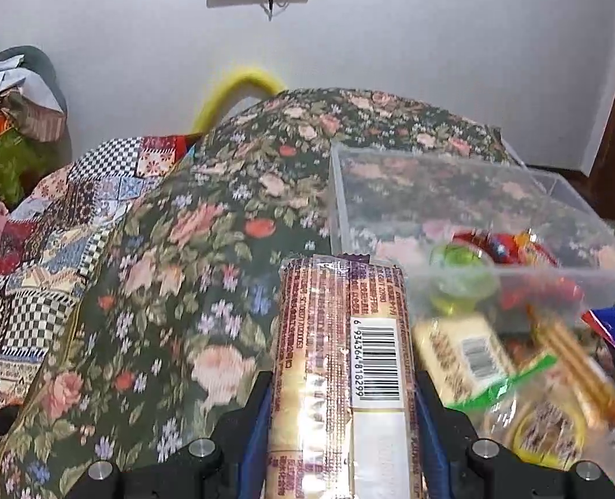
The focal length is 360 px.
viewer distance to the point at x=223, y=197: 37.7 centimeters
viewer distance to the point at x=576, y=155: 182.0 centimeters
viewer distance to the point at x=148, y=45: 123.7 centimeters
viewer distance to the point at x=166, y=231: 35.9 centimeters
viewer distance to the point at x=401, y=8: 127.5 centimeters
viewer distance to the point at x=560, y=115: 163.3 centimeters
